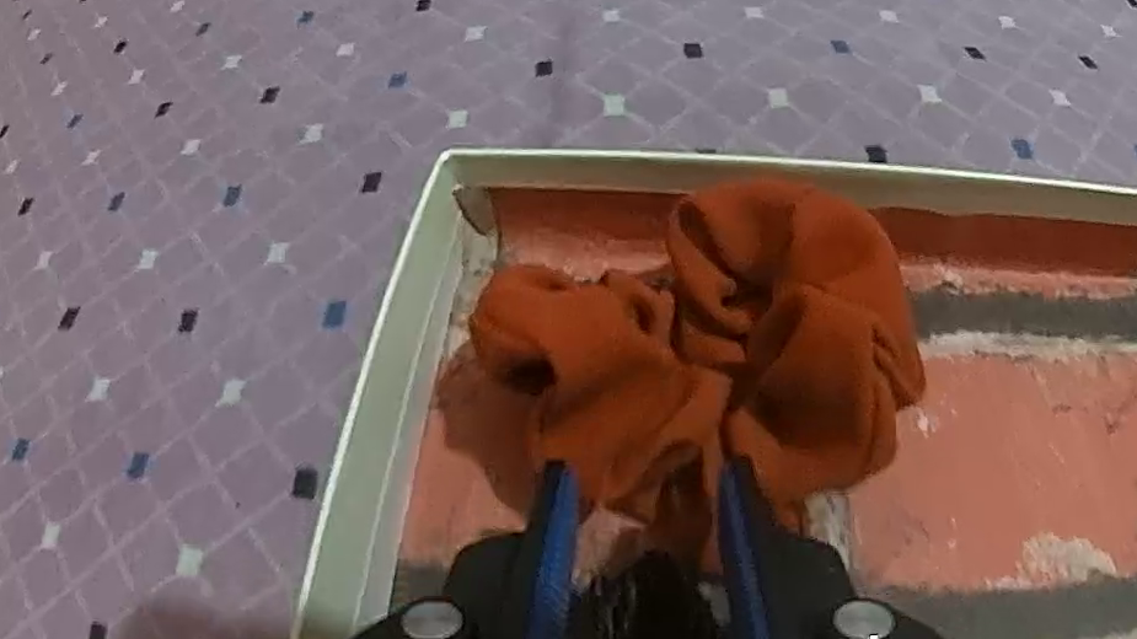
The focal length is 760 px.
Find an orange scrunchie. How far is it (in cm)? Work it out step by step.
Position in the image: (779, 353)
Opposite edges: (530, 441), (905, 293)
Size in pixels = sqrt((905 - 530)^2 + (441 - 293)^2) = 403 px
Physical size: about 7.6 cm
Depth = focal length * physical size / size in pixels = 760 * 7.6 / 403 = 14.3 cm
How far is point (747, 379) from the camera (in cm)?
13.4
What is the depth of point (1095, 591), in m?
0.14
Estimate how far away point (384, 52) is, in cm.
26.8
